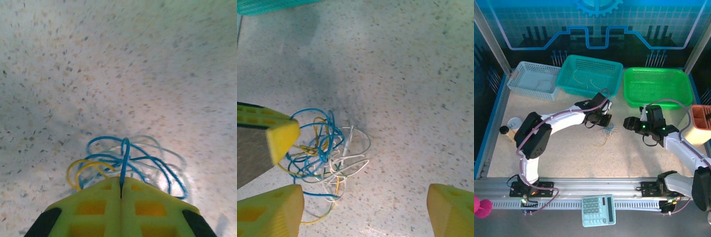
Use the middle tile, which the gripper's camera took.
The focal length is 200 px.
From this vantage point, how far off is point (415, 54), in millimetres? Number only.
192
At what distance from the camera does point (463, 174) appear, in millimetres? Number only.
157
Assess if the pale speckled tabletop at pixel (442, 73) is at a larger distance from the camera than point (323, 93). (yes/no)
No
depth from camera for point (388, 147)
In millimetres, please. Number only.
200
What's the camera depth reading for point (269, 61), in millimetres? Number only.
352
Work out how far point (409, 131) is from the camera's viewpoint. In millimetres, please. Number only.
188
